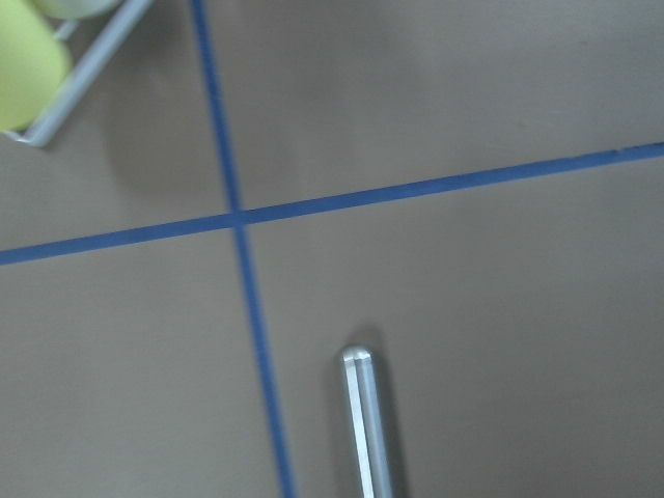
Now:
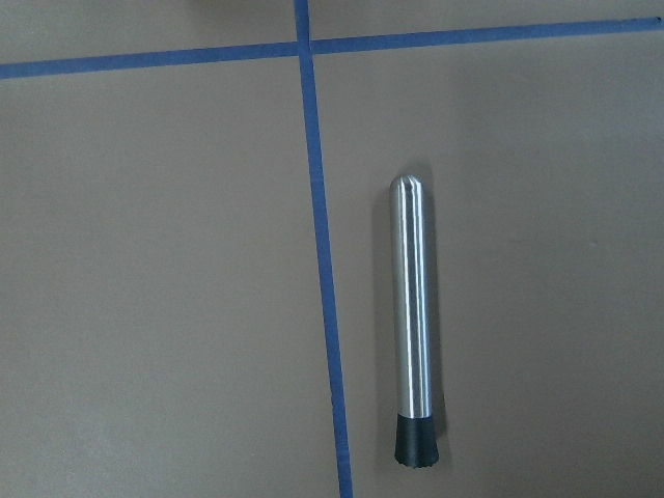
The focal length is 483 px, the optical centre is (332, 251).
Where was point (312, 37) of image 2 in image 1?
[246, 207]
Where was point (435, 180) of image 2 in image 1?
[388, 341]
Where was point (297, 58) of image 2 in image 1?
[230, 230]
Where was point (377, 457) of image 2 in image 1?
out of view
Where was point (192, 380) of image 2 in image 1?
out of view
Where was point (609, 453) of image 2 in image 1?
out of view
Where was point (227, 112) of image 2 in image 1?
[163, 291]
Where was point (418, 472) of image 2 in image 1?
out of view
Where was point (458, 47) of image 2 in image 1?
[397, 202]
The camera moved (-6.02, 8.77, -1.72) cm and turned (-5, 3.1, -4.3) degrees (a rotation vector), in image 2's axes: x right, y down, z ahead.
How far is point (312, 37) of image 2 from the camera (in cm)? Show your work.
Same point in image 1: (246, 207)
Lens distortion: small
Without the rotation = (246, 207) rotated by (5, -3.1, 4.3) degrees = (223, 156)
Shift in y = 156 − 37 = 119 px
Pixels from centre = 156 − 251 = -95 px
Depth = (focal length × move down − pixels from centre × move ahead) ÷ shift = (483 × 8.77 − (-95) × (-1.72)) ÷ 119 = (4235.91 − 163.4) ÷ 119 = 4072.51 ÷ 119 = 34.2 cm
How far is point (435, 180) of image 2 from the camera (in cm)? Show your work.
Same point in image 1: (388, 341)
Lens distortion: small
Without the rotation = (388, 341) rotated by (5, -3.1, 4.3) degrees = (356, 301)
Shift in y = 301 − 180 = 121 px
Pixels from centre = 301 − 251 = 50 px
Depth = (focal length × move down − pixels from centre × move ahead) ÷ shift = (483 × 8.77 − 50 × (-1.72)) ÷ 121 = (4235.91 − (-86)) ÷ 121 = 4321.91 ÷ 121 = 35.7 cm
